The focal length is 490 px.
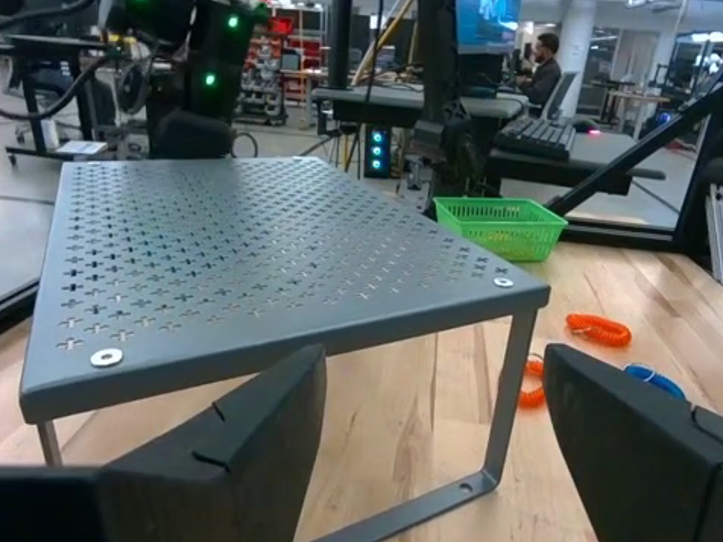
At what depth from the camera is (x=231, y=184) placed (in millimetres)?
363

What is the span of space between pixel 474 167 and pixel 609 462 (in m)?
0.69

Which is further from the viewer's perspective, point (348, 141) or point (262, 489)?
point (348, 141)

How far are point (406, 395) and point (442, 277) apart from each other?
0.17m

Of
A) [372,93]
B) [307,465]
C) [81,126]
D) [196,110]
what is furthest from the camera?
[81,126]

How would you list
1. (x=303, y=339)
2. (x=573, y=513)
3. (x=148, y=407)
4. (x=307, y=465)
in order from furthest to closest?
(x=148, y=407), (x=573, y=513), (x=303, y=339), (x=307, y=465)

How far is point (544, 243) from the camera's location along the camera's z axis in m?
0.62

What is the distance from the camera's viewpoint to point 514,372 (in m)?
0.26

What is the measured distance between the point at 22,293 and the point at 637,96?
4.04 meters

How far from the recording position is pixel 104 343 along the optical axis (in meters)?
0.17

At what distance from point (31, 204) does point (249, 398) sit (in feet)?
13.19

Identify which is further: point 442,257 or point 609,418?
point 442,257

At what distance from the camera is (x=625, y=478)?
0.07 meters

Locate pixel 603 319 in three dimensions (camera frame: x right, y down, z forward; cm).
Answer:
(24.4, 4.9, 47.8)

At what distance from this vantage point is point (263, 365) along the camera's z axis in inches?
7.24

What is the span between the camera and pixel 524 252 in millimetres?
627

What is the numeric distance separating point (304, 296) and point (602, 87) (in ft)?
13.33

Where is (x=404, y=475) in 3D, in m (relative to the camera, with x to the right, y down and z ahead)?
(0.027, 0.127, 0.302)

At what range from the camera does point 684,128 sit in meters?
0.63

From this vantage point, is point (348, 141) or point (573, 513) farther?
point (348, 141)

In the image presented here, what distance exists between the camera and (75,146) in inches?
177.20

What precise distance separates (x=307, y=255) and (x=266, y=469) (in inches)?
7.12

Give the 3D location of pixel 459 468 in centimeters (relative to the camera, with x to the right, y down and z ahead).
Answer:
(6.3, 12.6, 31.0)
